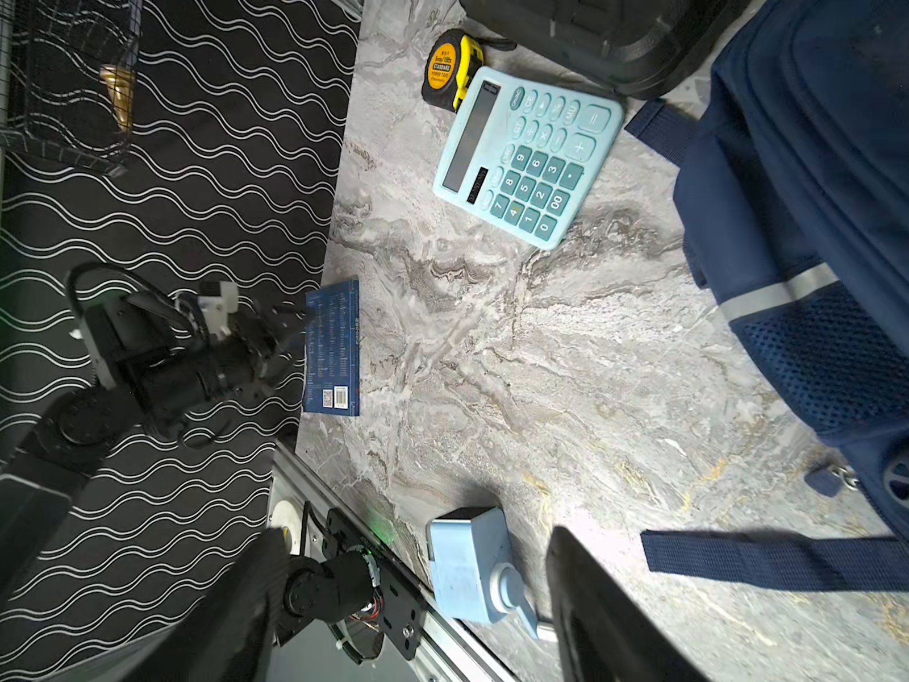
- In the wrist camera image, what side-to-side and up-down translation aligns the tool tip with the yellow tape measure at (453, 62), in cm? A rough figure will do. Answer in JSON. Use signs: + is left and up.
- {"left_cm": -3, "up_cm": 15}
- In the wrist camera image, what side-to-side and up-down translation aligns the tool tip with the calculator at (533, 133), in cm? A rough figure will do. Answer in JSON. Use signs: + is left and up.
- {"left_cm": -10, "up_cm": 9}
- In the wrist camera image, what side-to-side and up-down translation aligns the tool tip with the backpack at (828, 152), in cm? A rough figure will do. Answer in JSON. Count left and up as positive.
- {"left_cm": -20, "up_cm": 8}
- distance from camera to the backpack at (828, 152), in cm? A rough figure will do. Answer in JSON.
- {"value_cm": 18}
